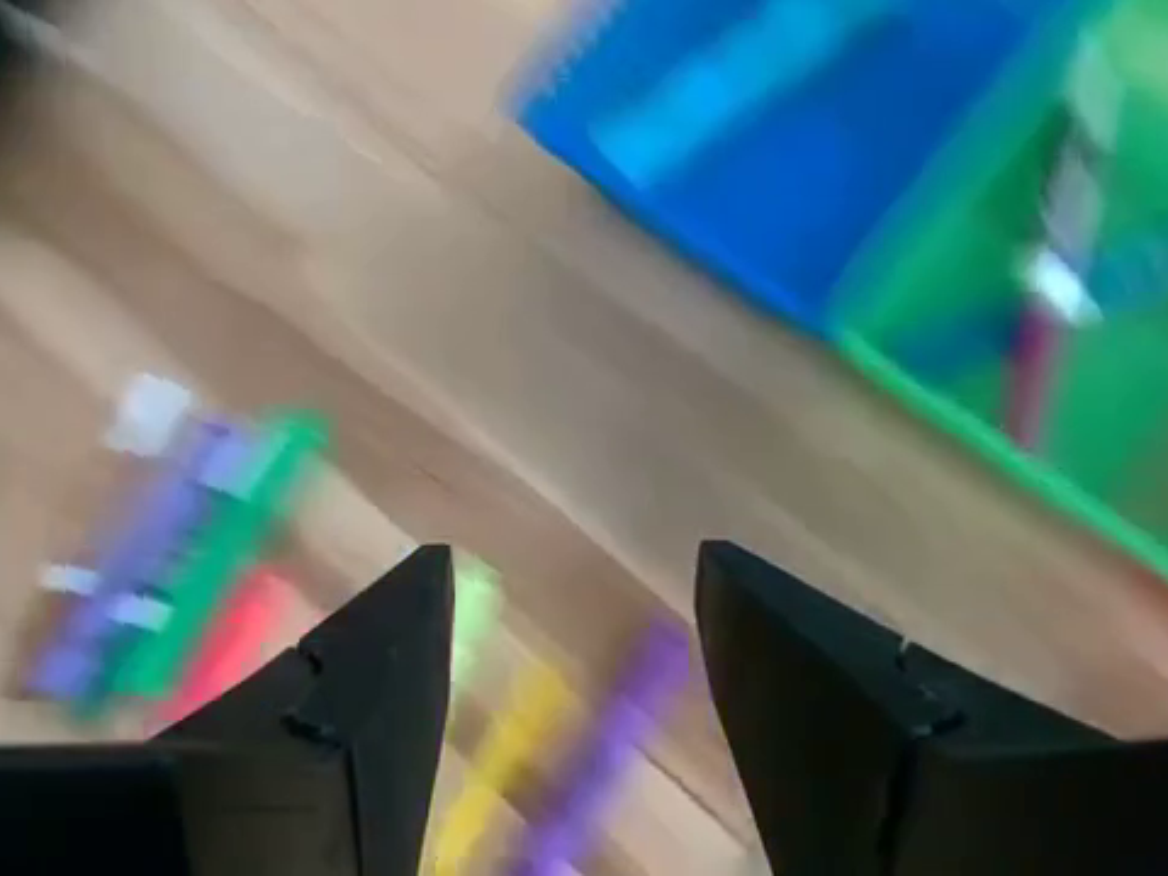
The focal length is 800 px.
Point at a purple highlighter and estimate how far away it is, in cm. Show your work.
Position in the image: (171, 500)
Endpoints: (46, 695), (222, 424)
Span in pixels = sqrt((222 - 46)^2 + (695 - 424)^2) = 323 px
Real span: about 12.2 cm
Distance = focal length * real span / span in pixels = 800 * 12.2 / 323 = 30.2 cm
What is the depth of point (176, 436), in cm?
30.7
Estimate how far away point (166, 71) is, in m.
0.33
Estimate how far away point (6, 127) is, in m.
0.34
